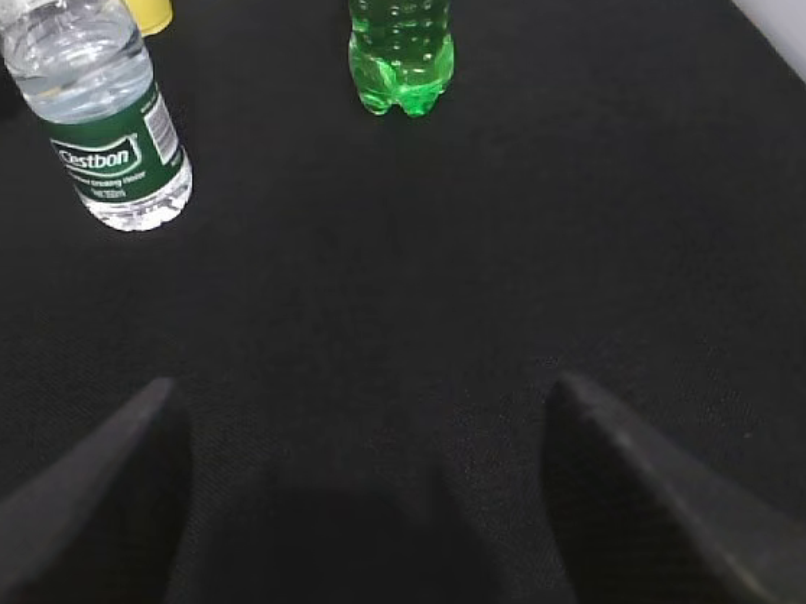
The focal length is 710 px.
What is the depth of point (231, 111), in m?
0.417
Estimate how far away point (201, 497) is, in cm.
28.6
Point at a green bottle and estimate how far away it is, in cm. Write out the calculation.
Location: (400, 38)
Edge pixels: (350, 41), (452, 39)
Span in pixels = sqrt((452 - 350)**2 + (41 - 39)**2) = 102 px
Actual span ~ 5.7 cm
Depth = focal length * actual span / span in pixels = 710 * 5.7 / 102 = 39.7 cm
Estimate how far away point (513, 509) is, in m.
0.277
